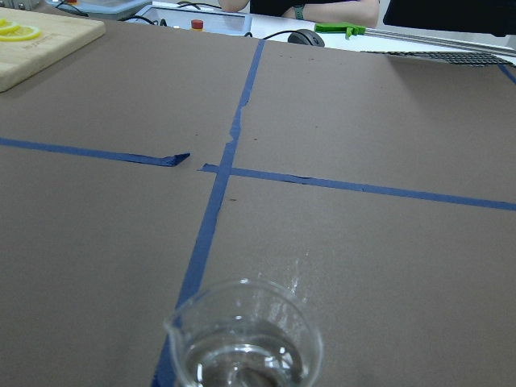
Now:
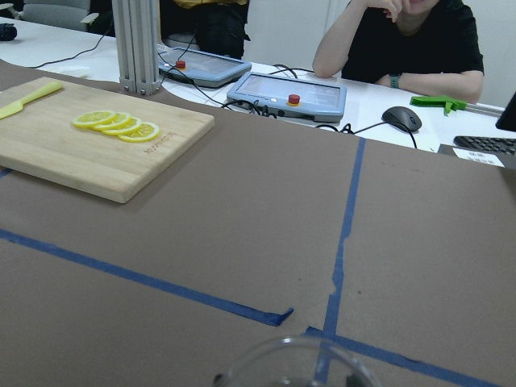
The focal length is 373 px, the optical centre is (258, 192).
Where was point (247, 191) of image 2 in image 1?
[142, 78]
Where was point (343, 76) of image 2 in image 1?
[251, 12]
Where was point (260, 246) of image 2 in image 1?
[156, 115]
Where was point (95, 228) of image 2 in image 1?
out of view
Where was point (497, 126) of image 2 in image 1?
[384, 20]
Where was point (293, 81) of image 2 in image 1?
[196, 12]
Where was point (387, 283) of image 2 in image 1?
[282, 132]
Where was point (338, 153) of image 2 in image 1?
[237, 50]
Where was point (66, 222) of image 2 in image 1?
out of view
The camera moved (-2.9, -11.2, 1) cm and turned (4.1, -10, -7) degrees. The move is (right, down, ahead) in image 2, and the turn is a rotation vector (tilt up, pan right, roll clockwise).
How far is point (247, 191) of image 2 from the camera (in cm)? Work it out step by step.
Match in image 1: (142, 78)
Lens distortion: small
Without the rotation = (142, 78) rotated by (-4.1, 10, 7) degrees = (224, 101)
Shift in y = 101 - 191 = -90 px
Pixels from centre = 101 - 192 = -91 px
Depth = (focal length * move down - pixels from centre * move ahead) / shift = (373 * (-11.2) - (-91) * 1) / (-90) = (-4177.6 - (-91)) / (-90) = -4086.6 / (-90) = 45.4 cm
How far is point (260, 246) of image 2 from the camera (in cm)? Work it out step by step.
Match in image 1: (156, 115)
Lens distortion: small
Without the rotation = (156, 115) rotated by (-4.1, 10, 7) degrees = (232, 137)
Shift in y = 137 - 246 = -109 px
Pixels from centre = 137 - 192 = -55 px
Depth = (focal length * move down - pixels from centre * move ahead) / shift = (373 * (-11.2) - (-55) * 1) / (-109) = (-4177.6 - (-55)) / (-109) = -4122.6 / (-109) = 37.8 cm
